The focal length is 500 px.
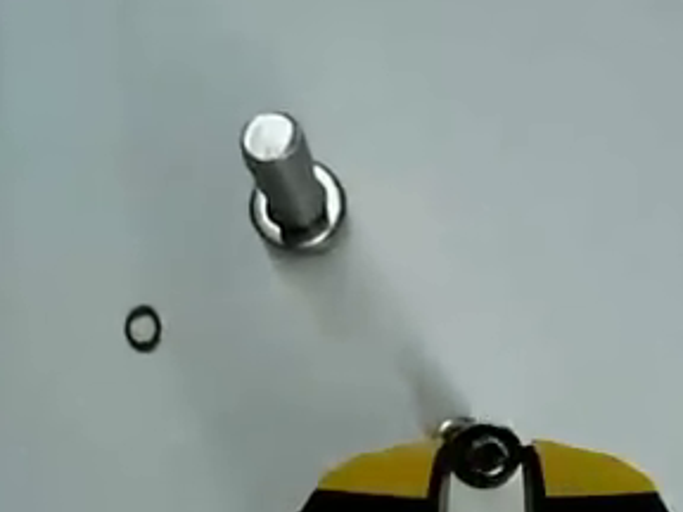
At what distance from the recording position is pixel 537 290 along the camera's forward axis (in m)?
0.184

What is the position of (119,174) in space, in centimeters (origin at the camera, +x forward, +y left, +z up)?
(21.9, 10.7, 3.6)

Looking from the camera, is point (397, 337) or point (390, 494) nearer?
point (390, 494)

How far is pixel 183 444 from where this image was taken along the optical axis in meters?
0.182

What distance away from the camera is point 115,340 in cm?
19.7

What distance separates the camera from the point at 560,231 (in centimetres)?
19.0

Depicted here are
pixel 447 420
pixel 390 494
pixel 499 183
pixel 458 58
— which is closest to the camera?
pixel 390 494

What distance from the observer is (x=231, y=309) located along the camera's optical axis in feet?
0.640

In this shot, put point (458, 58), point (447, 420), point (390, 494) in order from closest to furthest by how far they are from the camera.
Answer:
point (390, 494)
point (447, 420)
point (458, 58)

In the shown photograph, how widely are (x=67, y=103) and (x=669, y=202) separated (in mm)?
311

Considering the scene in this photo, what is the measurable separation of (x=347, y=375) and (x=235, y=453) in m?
0.054

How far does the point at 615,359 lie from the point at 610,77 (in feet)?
0.459

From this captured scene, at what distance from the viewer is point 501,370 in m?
0.177

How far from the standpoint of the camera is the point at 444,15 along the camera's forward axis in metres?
0.229

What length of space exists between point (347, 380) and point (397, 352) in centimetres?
2.2

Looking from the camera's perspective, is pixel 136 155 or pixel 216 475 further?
pixel 136 155

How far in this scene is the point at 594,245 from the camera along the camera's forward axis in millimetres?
186

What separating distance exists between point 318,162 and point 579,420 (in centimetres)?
14.3

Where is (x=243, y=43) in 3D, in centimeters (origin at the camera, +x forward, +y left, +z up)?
(23.4, 5.4, 10.4)

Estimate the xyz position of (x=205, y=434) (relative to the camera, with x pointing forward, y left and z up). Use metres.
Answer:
(0.182, 0.056, -0.069)

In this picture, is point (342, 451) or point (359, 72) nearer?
point (342, 451)

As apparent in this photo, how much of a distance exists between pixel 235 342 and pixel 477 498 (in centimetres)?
10.8

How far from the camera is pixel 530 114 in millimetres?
207
